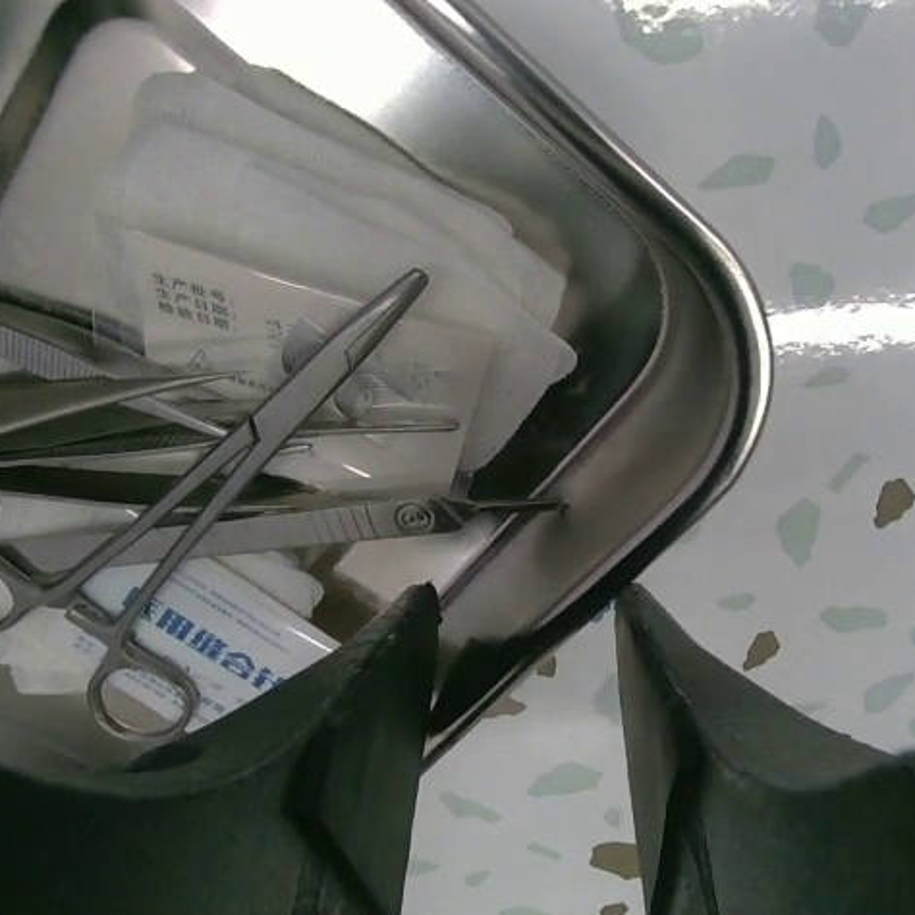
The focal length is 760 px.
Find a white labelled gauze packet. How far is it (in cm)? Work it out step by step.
Location: (427, 213)
Edge pixels: (152, 77), (564, 280)
Size in the image = √((564 − 152)² + (280 − 77)²) = 459 px
Physical size ≈ 7.3 cm
Distance from the camera = focal length × physical size ÷ size in the image = 760 × 7.3 ÷ 459 = 12.1 cm
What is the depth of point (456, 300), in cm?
12.6
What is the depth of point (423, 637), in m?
0.12
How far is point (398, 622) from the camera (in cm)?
11.9
